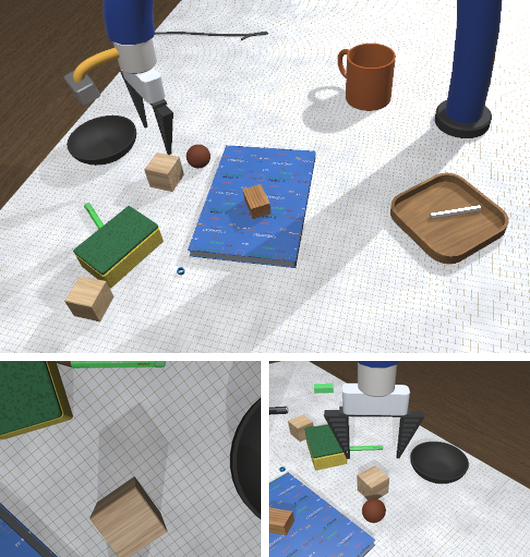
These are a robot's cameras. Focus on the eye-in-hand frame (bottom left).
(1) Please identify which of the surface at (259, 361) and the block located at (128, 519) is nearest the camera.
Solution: the block located at (128, 519)
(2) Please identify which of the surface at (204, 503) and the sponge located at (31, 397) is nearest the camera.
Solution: the sponge located at (31, 397)
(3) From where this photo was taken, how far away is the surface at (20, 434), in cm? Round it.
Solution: approx. 20 cm
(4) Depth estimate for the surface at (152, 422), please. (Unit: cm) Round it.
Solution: approx. 20 cm
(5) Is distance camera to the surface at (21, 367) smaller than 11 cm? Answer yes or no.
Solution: no
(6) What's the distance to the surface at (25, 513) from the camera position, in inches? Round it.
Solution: approx. 8 in
